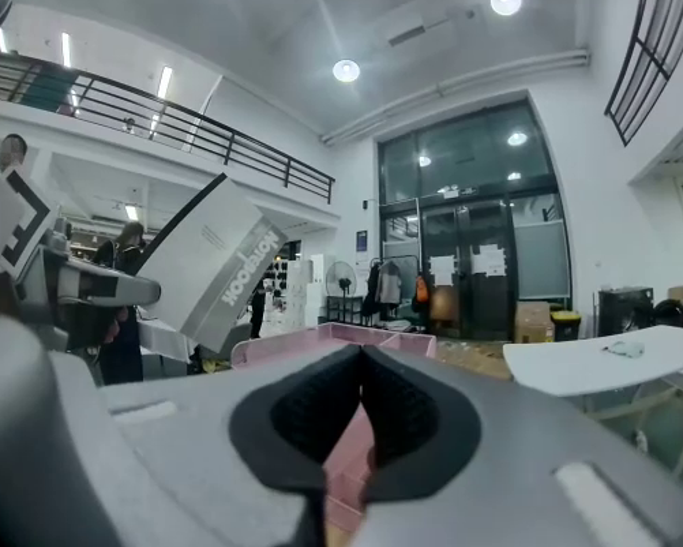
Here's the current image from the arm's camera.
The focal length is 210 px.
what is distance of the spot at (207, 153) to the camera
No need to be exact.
113 inches
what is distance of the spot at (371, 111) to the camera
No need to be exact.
151 inches
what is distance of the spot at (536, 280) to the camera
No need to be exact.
97 inches
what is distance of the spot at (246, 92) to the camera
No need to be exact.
124 inches
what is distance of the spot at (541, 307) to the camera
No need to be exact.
82 inches
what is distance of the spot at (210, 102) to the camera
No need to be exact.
107 inches
